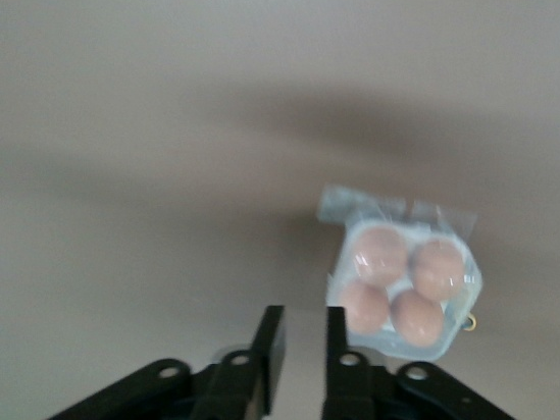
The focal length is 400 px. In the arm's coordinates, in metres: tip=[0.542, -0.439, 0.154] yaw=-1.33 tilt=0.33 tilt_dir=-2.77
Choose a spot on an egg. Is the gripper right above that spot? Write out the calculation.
Egg: pixel (365, 303)
Spot straight below the gripper: (307, 177)
Gap right in the image ≈ 0.042 m
Gap up in the image ≈ -0.085 m
Image right, in the arm's axes = (cos(yaw), sin(yaw)) = (cos(-1.33), sin(-1.33)) = (0.238, -0.971)
Image up, in the arm's axes = (-sin(yaw), cos(yaw)) = (0.971, 0.238)
Move = gap right × image right + gap up × image up = 0.042 × (0.238, -0.971) + (-0.085) × (0.971, 0.238) = (-0.073, -0.061) m
Goal = tip + move = (0.542, -0.439) + (-0.073, -0.061) = (0.469, -0.500) m
Length of the move = √((-0.073)² + (-0.061)²) = 0.095 m
Lined up (within 0.02 m)? 0.095 ≥ 0.02, so no
